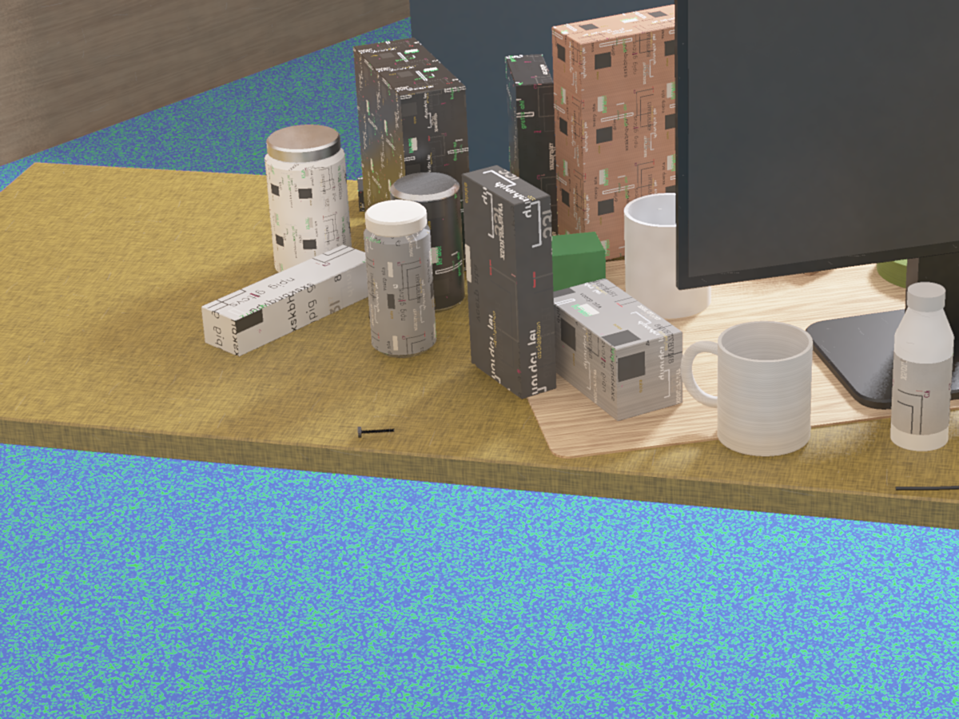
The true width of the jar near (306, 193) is 0.08 m.
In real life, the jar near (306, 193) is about 0.13 m long.
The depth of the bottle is 1.82 m.
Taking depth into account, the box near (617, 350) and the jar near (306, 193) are 0.43 m apart.
